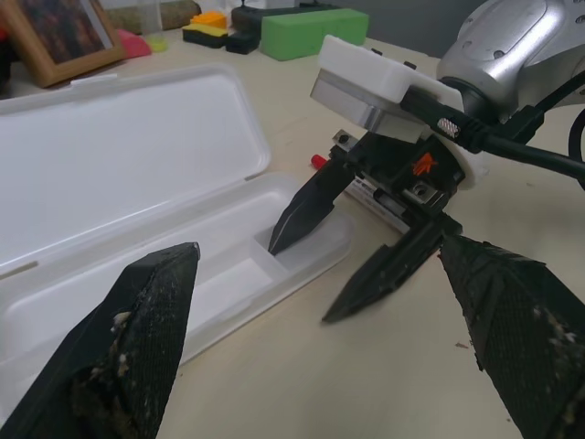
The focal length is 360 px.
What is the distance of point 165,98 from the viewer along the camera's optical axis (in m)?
0.249

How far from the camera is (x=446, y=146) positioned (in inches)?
7.05

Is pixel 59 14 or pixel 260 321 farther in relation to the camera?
pixel 59 14

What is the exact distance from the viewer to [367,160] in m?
0.194

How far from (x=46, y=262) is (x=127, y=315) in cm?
18.7

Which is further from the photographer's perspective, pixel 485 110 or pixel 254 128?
pixel 254 128

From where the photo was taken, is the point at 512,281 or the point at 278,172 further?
the point at 278,172

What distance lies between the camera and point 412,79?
134 millimetres

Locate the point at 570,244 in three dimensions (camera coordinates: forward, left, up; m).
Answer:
(0.262, -0.202, -0.016)

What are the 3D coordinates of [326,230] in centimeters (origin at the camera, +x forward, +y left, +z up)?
(25.1, -2.3, -0.6)

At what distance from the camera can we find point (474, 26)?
19.0 cm

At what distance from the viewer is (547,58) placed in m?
0.166

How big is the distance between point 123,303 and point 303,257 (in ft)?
0.543

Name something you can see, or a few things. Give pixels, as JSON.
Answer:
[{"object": "red marker", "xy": [318, 161]}]

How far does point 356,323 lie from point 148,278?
14.5 cm

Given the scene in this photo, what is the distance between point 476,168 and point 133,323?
0.179m

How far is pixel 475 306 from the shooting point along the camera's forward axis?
8.4 cm

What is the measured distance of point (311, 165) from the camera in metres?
0.323
